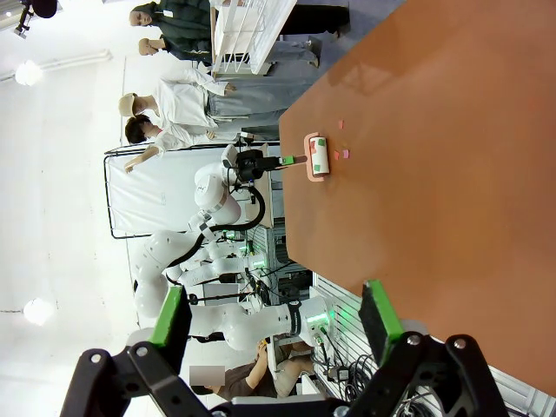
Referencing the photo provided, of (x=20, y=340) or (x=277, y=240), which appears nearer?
(x=277, y=240)

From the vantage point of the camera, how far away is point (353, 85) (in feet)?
2.332

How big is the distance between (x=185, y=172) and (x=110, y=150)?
1.061 m

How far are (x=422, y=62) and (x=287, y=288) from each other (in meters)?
2.217

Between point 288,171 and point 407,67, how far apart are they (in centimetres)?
84.8

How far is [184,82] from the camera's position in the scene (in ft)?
7.352

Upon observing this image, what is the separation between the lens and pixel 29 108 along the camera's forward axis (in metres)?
3.213

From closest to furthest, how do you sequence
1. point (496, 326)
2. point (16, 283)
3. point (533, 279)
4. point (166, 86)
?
point (533, 279)
point (496, 326)
point (166, 86)
point (16, 283)

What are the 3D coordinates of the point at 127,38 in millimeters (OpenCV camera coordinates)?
(-1970, -2291, 3314)

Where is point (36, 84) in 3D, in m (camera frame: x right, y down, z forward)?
(-3.423, -1.834, 3.209)

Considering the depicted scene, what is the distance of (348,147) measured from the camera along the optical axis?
770 mm

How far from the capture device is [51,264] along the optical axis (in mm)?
3476

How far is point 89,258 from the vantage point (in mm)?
3663

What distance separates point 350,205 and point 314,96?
40.8 centimetres

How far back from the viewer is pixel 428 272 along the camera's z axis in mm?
507

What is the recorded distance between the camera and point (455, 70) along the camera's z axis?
0.393 metres

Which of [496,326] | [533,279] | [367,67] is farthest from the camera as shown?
[367,67]

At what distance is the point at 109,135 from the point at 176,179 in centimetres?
109.6

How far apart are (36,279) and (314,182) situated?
4.335 metres

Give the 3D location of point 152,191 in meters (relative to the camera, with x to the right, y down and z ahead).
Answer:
(-1.658, -0.304, 3.908)

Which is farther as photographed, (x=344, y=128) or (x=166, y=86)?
(x=166, y=86)

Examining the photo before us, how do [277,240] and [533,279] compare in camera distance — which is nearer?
[533,279]

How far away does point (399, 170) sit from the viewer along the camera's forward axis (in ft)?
1.887
